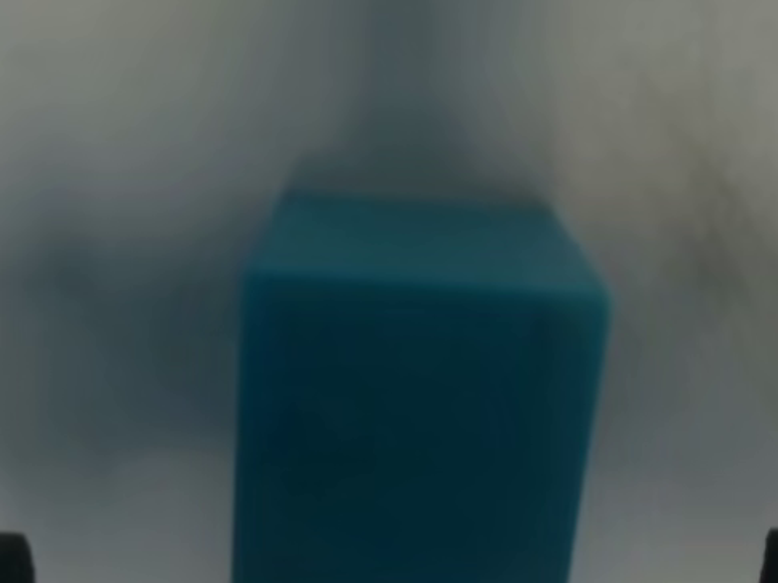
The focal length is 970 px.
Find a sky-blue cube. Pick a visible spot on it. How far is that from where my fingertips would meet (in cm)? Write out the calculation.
Where the fingertips would meet: pixel (410, 563), depth ≈ 12.4 cm
Sky-blue cube: pixel (415, 399), depth ≈ 11.0 cm
Ahead = object depth - fingertip depth = 11.0 - 12.4 = -1.4 cm
Right of the fingertips ≈ 0.0 cm
Down from the fingertips ≈ -2.2 cm
Total distance = √(ahead² + right² + down²) = √((-1.4)² + 0.0² + (-2.2)²) = 2.6 cm
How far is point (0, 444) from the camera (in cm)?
15.8
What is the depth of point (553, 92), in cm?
14.2
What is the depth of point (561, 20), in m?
0.139
